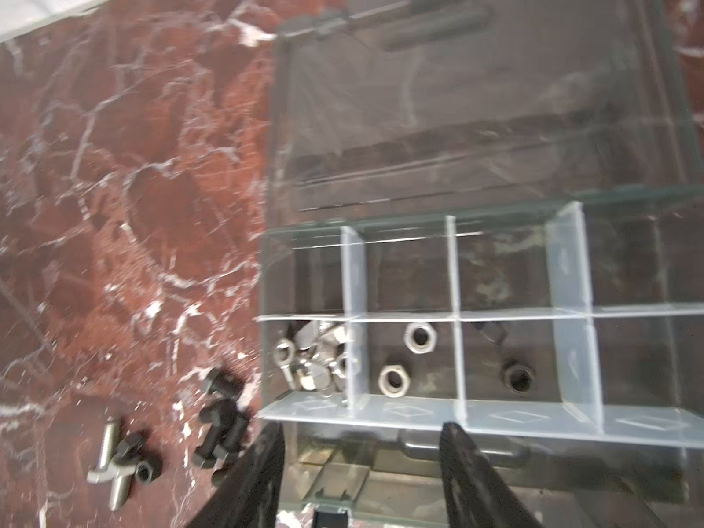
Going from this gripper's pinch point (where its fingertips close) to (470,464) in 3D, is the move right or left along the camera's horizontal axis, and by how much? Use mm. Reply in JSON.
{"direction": "right", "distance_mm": 26}

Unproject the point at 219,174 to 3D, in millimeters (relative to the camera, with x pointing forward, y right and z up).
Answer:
(318, -139, 88)

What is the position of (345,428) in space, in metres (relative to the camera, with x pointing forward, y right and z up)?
(0.257, -0.005, -0.133)

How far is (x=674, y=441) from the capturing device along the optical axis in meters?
0.149

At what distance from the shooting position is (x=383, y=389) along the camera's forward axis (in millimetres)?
237

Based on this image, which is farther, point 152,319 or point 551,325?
point 152,319

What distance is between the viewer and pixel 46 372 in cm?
36.5

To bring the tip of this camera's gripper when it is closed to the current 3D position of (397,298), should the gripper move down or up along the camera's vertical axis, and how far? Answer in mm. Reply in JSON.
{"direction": "up", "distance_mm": 23}

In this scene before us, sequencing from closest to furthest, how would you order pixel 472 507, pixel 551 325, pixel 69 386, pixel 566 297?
pixel 472 507 < pixel 566 297 < pixel 551 325 < pixel 69 386

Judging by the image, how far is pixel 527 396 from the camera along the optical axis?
0.218 metres

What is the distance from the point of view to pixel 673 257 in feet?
0.647

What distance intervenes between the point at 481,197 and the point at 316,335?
0.569ft

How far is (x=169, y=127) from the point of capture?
0.342m

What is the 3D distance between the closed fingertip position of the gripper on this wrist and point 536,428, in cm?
13.5

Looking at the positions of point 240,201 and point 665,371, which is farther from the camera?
point 240,201

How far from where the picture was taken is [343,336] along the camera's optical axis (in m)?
0.238

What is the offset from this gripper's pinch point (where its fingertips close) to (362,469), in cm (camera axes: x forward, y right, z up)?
(15.3, 0.6, -10.9)

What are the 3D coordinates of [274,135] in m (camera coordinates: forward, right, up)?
(0.303, -0.078, 0.121)

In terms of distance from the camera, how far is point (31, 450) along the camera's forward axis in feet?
1.185

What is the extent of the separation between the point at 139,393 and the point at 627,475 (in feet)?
1.439

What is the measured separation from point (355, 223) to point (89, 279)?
345 mm

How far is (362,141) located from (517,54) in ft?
0.472

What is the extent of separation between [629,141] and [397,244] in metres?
0.186

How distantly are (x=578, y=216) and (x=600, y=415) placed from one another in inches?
4.14

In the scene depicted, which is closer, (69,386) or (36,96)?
(69,386)

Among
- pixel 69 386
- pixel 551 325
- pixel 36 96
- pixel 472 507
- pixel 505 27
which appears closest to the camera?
pixel 472 507

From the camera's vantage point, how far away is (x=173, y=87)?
0.345 meters
